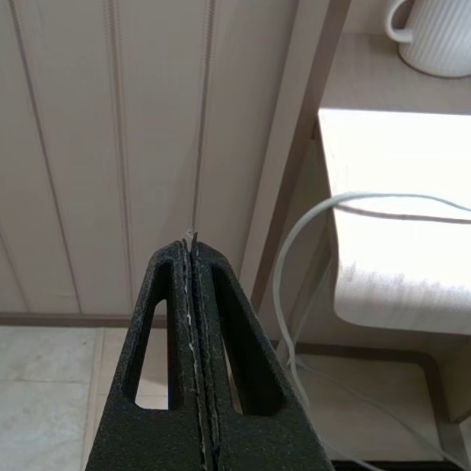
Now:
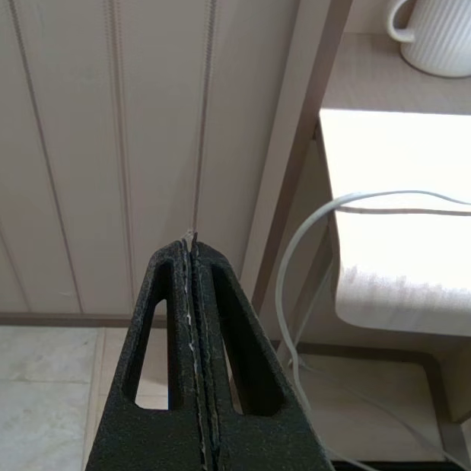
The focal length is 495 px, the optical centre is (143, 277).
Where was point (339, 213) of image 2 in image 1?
[338, 211]
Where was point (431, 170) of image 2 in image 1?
[429, 170]
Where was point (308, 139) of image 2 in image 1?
[307, 139]
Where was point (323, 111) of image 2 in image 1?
[321, 111]
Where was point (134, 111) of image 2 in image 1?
[133, 111]
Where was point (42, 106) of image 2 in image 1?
[42, 106]
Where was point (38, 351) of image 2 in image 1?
[37, 351]
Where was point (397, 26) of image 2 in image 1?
[395, 26]
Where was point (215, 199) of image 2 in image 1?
[214, 199]
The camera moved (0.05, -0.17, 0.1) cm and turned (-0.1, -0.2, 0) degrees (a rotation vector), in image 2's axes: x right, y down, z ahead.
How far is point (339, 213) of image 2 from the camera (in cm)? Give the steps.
Same point in image 1: (338, 211)
Lens distortion: small
Corrected for the turn = (338, 211) rotated by (0.1, 0.2, 0) degrees = (340, 210)
Shift in y = 210 − 213 = -3 px, too small to triangulate
Depth by eye ≈ 39.8 cm
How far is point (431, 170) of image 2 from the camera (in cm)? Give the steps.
Same point in image 1: (429, 170)
Lens distortion: small
Corrected for the turn = (429, 170) rotated by (0.1, 0.2, 0) degrees = (431, 169)
Shift in y = 169 − 170 = -1 px, too small to triangulate
Depth by eye ≈ 42.0 cm
